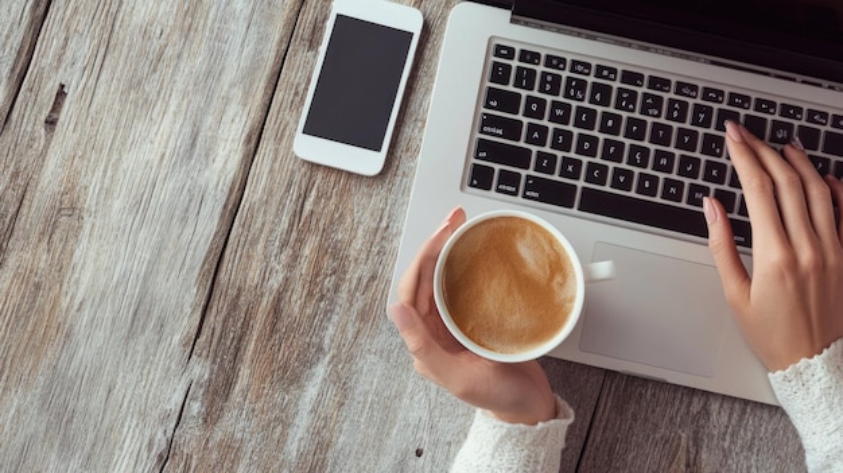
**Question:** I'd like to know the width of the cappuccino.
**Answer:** Somewhere near 8.6 centimetres.

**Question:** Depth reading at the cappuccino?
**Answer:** Roughly 75.0 centimetres.

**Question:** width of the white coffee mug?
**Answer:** Best guess: 9.6 centimetres.

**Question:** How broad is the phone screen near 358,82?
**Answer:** Looks like 5.8 centimetres.

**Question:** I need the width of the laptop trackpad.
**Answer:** Close to 9.9 centimetres.

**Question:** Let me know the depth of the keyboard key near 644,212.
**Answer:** 80.1 centimetres or so.

